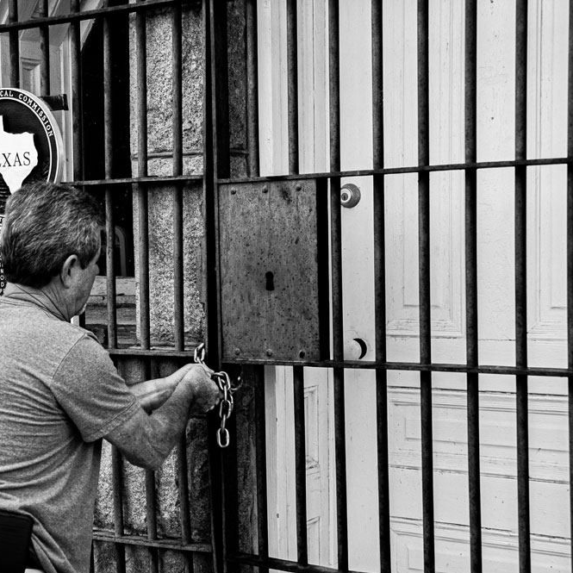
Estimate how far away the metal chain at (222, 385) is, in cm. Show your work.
Edges: (200, 343), (229, 445)
Physical size ≈ 30.9 cm
Size in pixels = √((229 - 200)² + (445 - 343)²) = 106 px
Focal length ≈ 1110 px
Distance = focal length · physical size / size in pixels = 1110 · 30.9 / 106 = 323.6 cm
